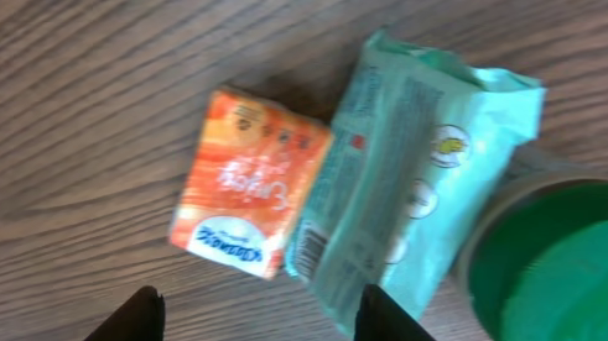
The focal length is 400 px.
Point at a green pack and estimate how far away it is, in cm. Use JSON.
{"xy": [437, 116], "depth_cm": 12.2}
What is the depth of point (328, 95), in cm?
18.3
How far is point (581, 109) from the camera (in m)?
0.174
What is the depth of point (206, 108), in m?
0.190
